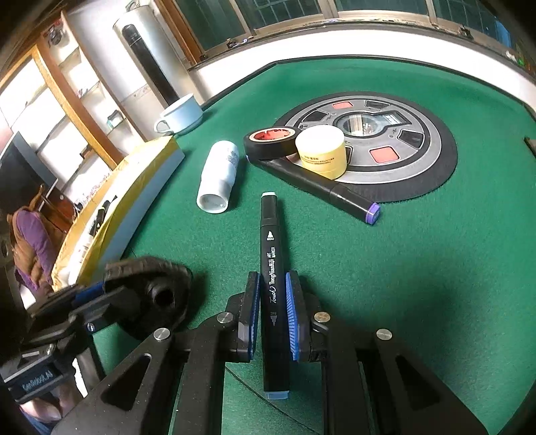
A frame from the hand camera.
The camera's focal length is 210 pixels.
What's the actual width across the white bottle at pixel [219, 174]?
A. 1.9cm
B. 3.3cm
B

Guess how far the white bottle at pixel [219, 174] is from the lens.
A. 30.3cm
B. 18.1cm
B

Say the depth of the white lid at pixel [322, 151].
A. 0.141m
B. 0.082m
A

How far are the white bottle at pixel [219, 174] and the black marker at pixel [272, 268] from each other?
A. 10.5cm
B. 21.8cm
A

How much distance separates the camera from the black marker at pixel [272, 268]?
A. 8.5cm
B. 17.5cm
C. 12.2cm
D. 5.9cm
C

